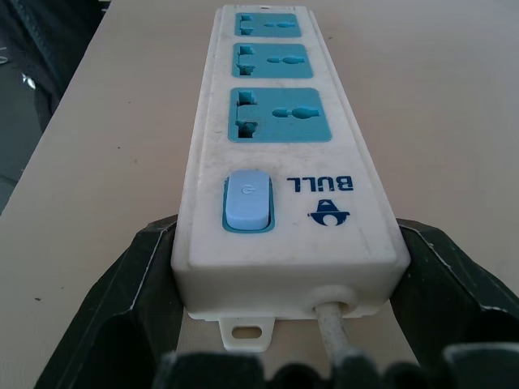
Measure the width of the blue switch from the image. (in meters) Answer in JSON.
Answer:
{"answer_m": 0.01}
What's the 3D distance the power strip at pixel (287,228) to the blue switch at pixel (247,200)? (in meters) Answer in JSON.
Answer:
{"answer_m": 0.01}
